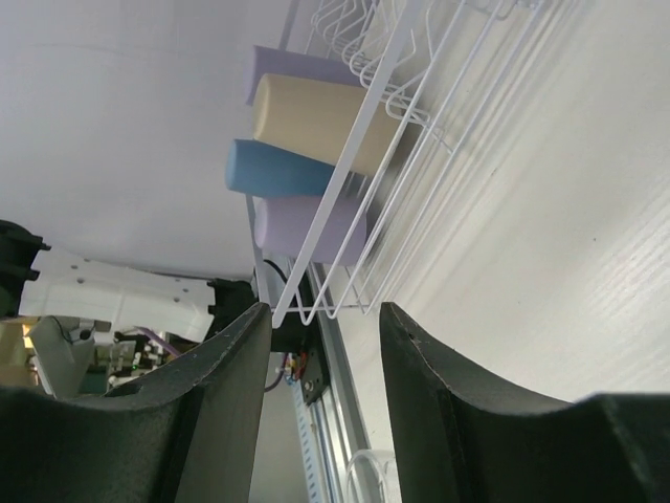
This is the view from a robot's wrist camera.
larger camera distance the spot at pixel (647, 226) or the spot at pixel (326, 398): The spot at pixel (326, 398)
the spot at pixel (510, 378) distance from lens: 10.7 in
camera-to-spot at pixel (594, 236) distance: 9.1 in
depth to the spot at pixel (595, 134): 9.4 in
